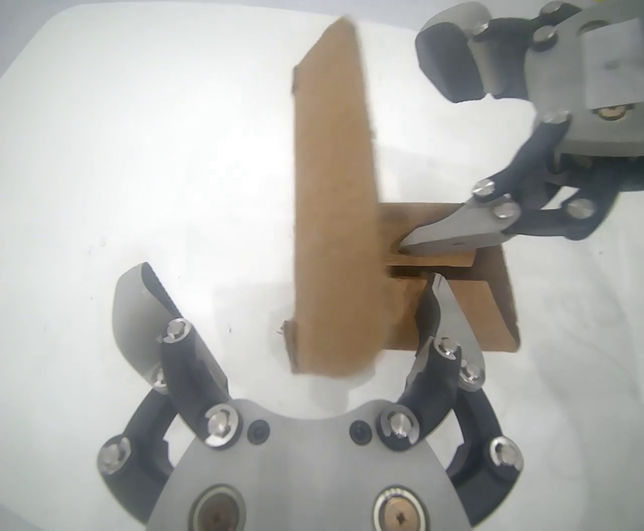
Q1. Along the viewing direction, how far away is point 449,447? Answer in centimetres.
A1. 17.5 cm.

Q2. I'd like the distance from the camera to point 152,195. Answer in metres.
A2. 0.225 m or so.

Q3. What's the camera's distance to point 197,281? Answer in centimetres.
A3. Roughly 20.5 cm from the viewpoint.

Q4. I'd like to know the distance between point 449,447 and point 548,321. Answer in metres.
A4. Somewhere around 0.139 m.

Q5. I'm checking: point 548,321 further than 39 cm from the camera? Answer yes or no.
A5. No

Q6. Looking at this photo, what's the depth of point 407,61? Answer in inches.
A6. About 10.9 in from the camera.

